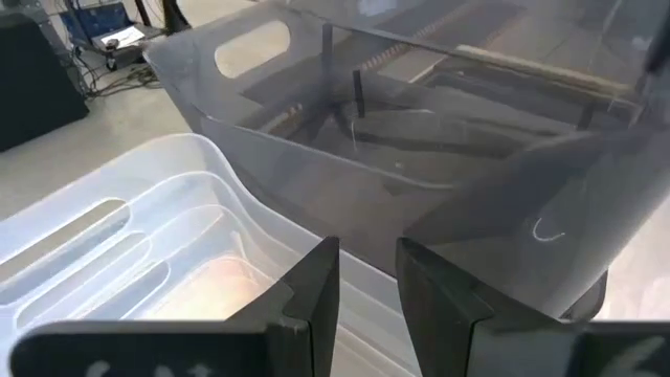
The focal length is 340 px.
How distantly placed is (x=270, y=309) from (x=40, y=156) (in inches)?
95.29

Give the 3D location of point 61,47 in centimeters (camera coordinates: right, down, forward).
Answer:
(-165.0, -85.8, 199.9)

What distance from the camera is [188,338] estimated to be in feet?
0.114

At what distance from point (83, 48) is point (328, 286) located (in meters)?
3.440

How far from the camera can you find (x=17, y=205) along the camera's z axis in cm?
157.8

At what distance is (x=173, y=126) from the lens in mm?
2008

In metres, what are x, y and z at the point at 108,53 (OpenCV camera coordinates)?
(-1.761, -1.056, 2.571)

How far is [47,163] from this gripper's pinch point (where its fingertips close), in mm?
2307

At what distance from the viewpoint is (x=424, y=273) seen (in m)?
0.079

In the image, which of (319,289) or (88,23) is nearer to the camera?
(319,289)

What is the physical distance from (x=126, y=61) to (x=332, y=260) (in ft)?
10.544

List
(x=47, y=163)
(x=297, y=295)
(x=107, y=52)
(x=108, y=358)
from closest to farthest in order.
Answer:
(x=108, y=358) → (x=297, y=295) → (x=47, y=163) → (x=107, y=52)

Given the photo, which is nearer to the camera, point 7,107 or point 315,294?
point 315,294

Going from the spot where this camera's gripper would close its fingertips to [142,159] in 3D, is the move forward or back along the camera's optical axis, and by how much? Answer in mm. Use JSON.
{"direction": "forward", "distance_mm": 47}

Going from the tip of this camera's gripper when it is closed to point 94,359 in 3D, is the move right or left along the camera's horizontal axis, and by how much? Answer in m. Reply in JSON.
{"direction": "left", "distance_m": 0.036}

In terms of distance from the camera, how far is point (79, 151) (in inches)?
73.26

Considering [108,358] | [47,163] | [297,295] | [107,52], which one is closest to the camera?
[108,358]

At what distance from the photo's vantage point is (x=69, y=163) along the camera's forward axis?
5.866 ft

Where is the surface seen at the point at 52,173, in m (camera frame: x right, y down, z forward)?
(-1.478, -0.095, 1.737)

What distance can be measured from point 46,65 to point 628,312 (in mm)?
2554

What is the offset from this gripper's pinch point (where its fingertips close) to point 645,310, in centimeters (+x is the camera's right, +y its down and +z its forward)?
(23.2, 7.5, 15.5)

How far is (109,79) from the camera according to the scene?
248.4 centimetres

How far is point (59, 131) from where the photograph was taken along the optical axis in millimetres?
2013

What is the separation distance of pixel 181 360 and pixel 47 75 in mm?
2528

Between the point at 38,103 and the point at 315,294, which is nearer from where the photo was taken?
the point at 315,294

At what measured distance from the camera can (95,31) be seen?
8.789 feet

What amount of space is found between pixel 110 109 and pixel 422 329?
262.8 cm
